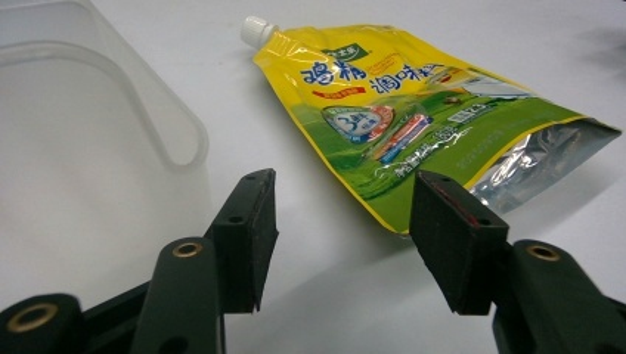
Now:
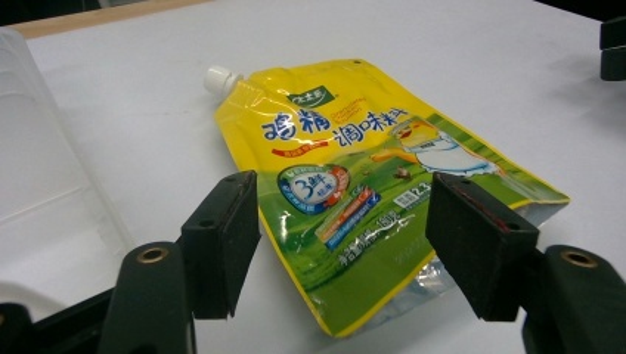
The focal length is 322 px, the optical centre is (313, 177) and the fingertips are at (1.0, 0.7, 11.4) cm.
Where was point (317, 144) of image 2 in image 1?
[355, 91]
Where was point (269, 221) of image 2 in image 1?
[319, 145]
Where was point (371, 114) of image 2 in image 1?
[406, 66]
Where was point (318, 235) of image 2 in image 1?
[369, 155]
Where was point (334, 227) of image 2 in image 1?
[386, 147]
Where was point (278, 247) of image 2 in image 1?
[331, 166]
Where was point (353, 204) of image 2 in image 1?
[403, 128]
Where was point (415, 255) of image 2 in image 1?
[478, 160]
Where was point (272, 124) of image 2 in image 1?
[310, 71]
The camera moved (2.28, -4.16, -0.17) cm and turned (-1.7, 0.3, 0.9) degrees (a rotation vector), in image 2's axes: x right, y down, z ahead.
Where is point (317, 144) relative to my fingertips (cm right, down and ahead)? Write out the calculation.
Same point in image 1: (355, 91)
Lens distortion: small
With the camera's turn undone = (355, 91) rotated by (1.7, -0.3, -0.9) degrees = (352, 80)
Shift in y = 80 - 144 = -64 px
Pixels from centre = 80 - 177 = -97 px
Depth = (focal length * move down - pixels from centre * move ahead) / shift = (322 * (-4.16) - (-97) * (-0.17)) / (-64) = (-1339.52 - 16.49) / (-64) = -1356.01 / (-64) = 21.2 cm
Right of the camera = (x - centre x) * depth / focal length = (317 - 313) * 21.2 / 322 = 0.3 cm
Down from the camera = (y - centre y) * depth / focal length = (144 - 177) * 21.2 / 322 = -2.2 cm
Offset = (right, down, depth) - fingertips = (0.3, -2.2, 21.2) - (1.0, 0.7, 11.4) = (-0.7, -2.9, 9.8) cm
Between the fingers? no
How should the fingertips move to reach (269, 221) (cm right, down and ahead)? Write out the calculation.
Same point in image 1: (319, 145)
Lens distortion: small
With the camera's turn undone = (319, 145) rotated by (1.7, -0.3, -0.9) degrees = (317, 135)
Shift in y = 135 - 221 = -86 px
Pixels from centre = 135 - 177 = -42 px
Depth = (focal length * move down - pixels from centre * move ahead) / shift = (322 * (-4.16) - (-42) * (-0.17)) / (-86) = (-1339.52 - 7.14) / (-86) = -1346.66 / (-86) = 15.7 cm
Right of the camera = (x - centre x) * depth / focal length = (269 - 313) * 15.7 / 322 = -2.1 cm
Down from the camera = (y - centre y) * depth / focal length = (221 - 177) * 15.7 / 322 = 2.1 cm
Offset = (right, down, depth) - fingertips = (-2.1, 2.1, 15.7) - (1.0, 0.7, 11.4) = (-3.1, 1.4, 4.3) cm
Between the fingers? no
